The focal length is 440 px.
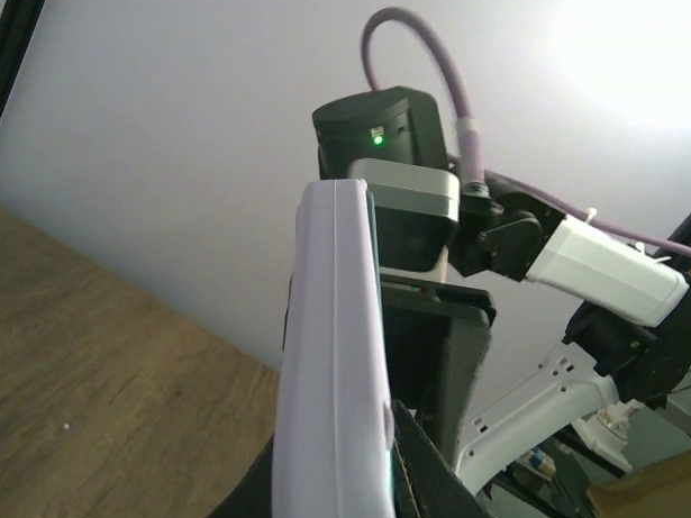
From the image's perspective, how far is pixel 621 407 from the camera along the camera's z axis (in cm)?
128.4

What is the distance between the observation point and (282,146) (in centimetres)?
68.9

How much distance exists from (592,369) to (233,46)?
63.1cm

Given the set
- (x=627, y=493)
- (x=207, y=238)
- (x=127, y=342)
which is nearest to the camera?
(x=127, y=342)

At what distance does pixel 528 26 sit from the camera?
0.62 metres

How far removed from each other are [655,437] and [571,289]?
3351 mm

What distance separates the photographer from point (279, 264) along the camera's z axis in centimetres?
73.6

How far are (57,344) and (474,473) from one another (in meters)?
0.57

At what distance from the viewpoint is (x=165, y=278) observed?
0.75m

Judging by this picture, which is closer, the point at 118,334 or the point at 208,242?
the point at 118,334

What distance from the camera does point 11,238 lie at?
0.62m

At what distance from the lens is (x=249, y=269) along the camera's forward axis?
2.428ft

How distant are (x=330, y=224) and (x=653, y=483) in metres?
3.80

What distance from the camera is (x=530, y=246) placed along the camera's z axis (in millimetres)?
285

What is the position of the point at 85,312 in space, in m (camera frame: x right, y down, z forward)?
(-0.345, 0.072, 0.579)

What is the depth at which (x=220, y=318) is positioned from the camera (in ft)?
2.50

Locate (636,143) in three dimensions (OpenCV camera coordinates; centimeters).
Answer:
(43.6, -17.4, 65.6)

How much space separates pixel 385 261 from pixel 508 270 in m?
0.15

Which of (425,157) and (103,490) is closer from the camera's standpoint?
(425,157)

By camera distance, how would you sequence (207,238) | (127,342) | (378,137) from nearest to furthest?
(378,137), (127,342), (207,238)

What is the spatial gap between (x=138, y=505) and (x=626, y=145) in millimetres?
777

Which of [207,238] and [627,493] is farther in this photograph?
[627,493]

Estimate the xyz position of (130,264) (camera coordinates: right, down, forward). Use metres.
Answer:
(-0.366, 0.010, 0.747)
